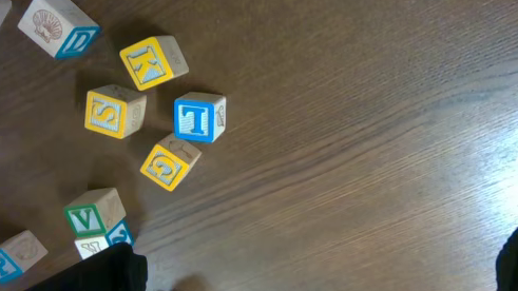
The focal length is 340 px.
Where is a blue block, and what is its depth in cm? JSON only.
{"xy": [82, 35], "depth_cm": 25.2}
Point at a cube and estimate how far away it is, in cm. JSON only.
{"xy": [115, 103], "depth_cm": 25.3}
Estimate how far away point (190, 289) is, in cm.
34.6
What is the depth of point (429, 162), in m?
0.286
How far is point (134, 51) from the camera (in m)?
0.239
